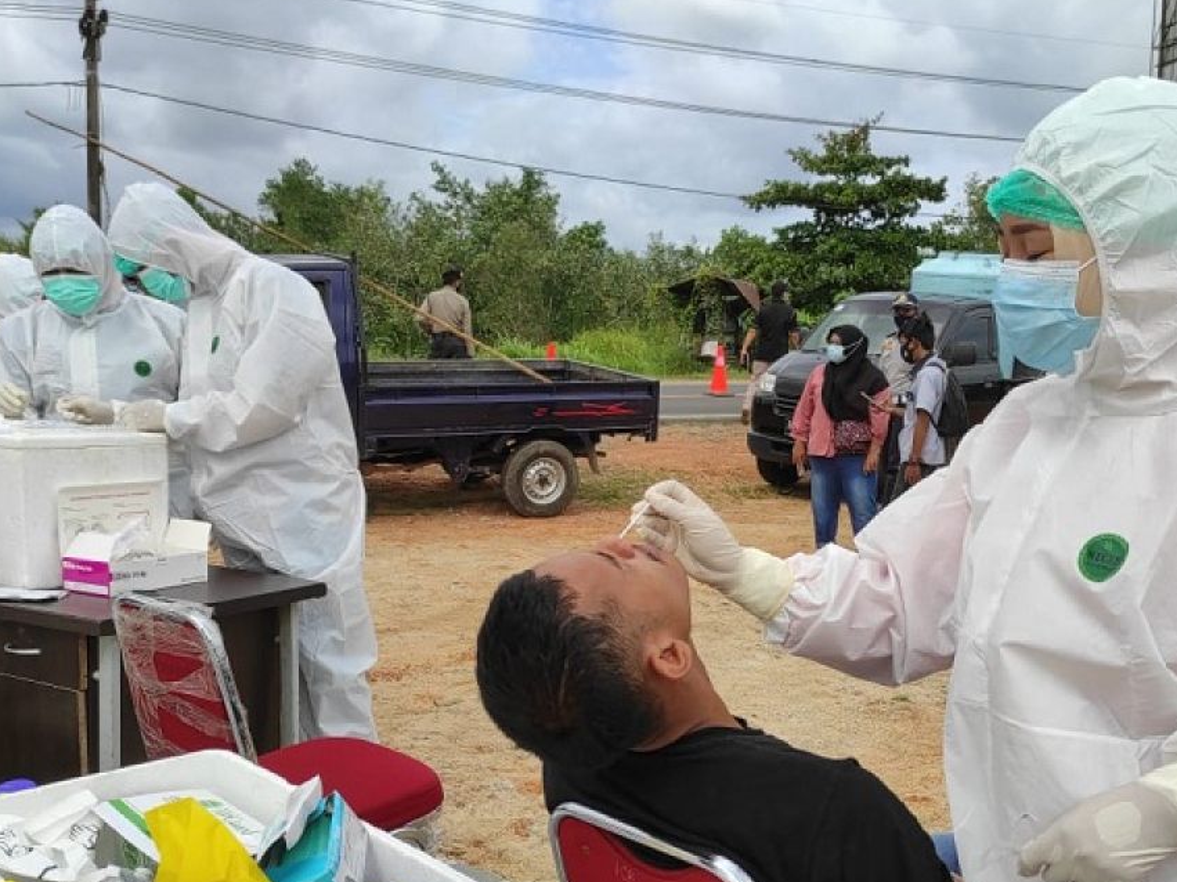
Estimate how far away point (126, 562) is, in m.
3.21
